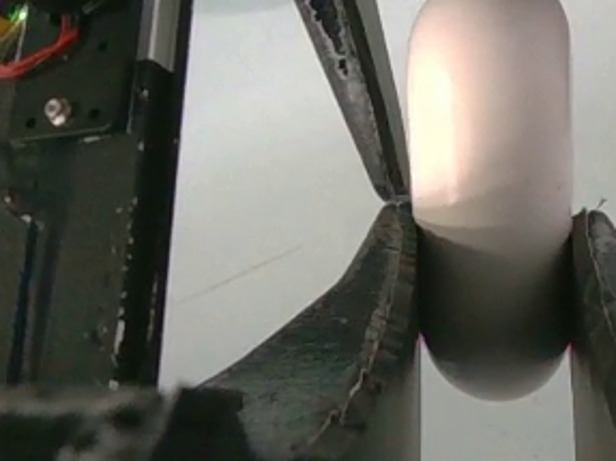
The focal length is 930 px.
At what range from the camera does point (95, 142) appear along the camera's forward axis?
0.53 metres

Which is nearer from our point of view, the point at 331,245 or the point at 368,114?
the point at 368,114

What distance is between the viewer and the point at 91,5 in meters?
0.54

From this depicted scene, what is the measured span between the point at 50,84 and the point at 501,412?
49.3 centimetres

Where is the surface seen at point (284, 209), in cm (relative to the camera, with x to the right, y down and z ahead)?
(-1.0, -1.1, 47.5)

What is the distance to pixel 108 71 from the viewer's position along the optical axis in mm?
530

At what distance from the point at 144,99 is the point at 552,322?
0.45 metres

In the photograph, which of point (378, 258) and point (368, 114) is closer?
point (378, 258)

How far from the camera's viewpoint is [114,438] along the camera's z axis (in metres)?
0.04

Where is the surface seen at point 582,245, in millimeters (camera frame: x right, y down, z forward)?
(38, 2, 124)

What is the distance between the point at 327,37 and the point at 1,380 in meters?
0.42

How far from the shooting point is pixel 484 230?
0.13m

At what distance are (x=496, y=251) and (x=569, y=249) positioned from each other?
0.02 meters

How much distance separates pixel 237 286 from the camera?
1.562 feet

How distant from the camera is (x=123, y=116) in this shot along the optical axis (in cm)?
52.2

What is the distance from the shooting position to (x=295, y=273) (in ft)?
1.52

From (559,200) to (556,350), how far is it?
4.6 cm

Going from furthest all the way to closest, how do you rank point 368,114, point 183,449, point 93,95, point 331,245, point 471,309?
point 93,95 > point 331,245 > point 368,114 > point 471,309 > point 183,449

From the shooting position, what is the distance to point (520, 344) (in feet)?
0.29

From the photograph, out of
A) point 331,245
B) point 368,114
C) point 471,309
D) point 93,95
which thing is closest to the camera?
point 471,309

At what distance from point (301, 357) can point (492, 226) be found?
0.157 ft

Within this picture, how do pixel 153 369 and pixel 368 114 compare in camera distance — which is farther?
pixel 153 369

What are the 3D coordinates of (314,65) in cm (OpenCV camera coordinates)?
(0.4, -8.7, 49.0)
